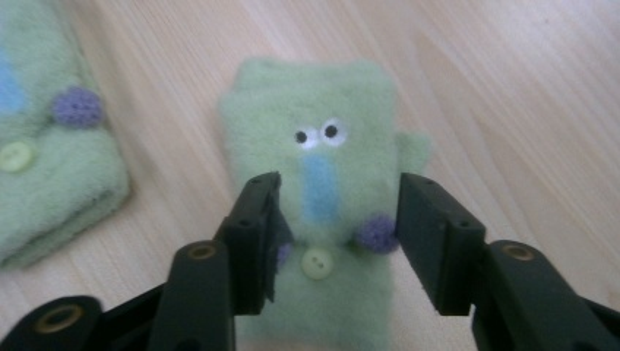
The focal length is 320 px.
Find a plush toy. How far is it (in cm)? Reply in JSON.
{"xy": [63, 174], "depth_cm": 11.3}
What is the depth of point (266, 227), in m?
0.075
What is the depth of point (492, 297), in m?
0.061
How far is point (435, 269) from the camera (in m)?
0.070
